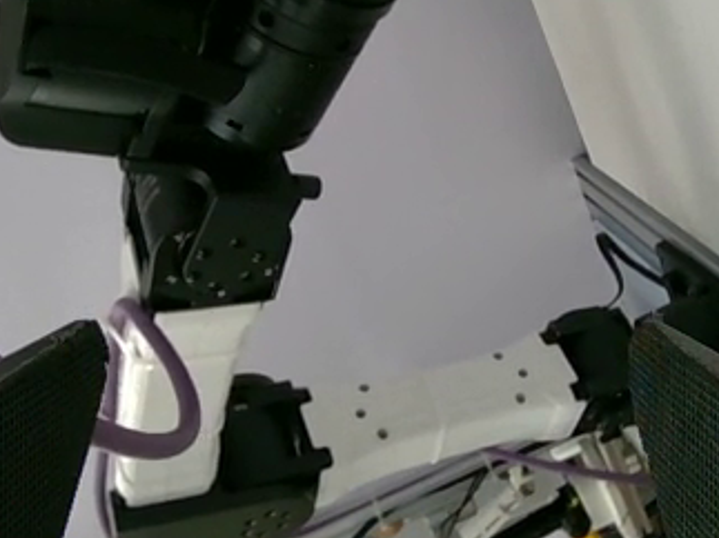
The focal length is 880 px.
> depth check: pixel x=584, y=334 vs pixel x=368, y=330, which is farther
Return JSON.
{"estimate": "pixel x=368, y=330"}
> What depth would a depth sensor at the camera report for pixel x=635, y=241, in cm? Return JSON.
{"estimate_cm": 80.1}
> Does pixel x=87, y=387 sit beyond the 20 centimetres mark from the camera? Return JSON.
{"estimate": false}
